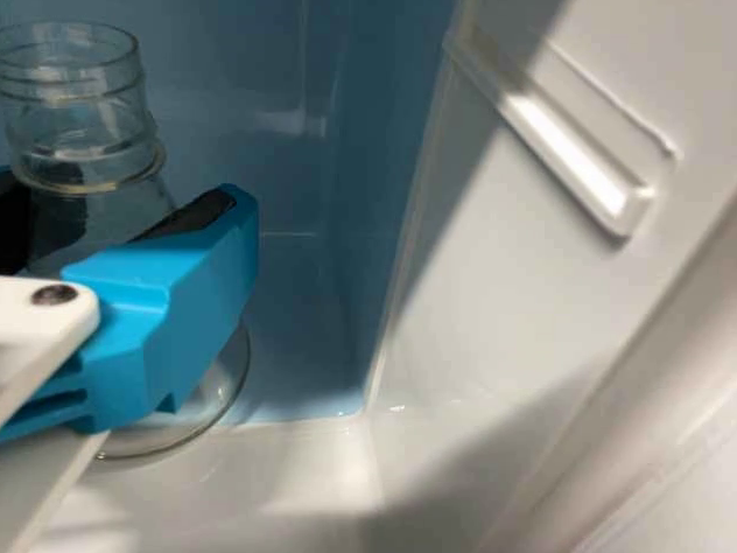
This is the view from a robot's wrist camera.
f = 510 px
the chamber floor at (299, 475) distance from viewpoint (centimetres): 19.8
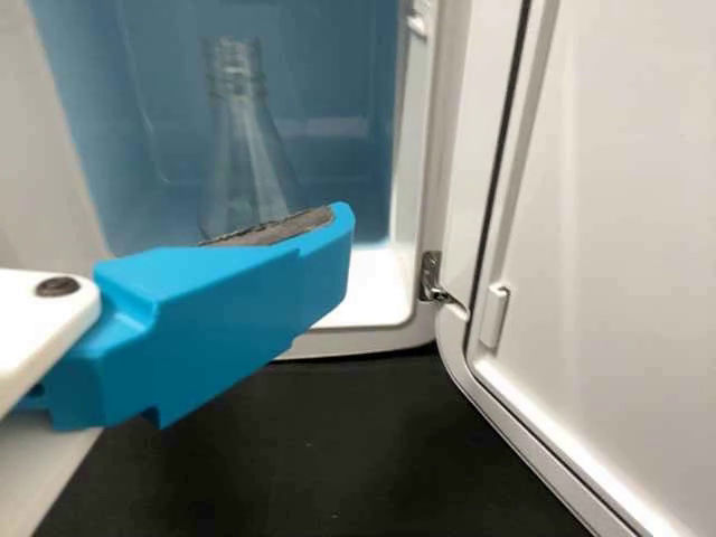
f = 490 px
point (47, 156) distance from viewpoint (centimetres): 28.3
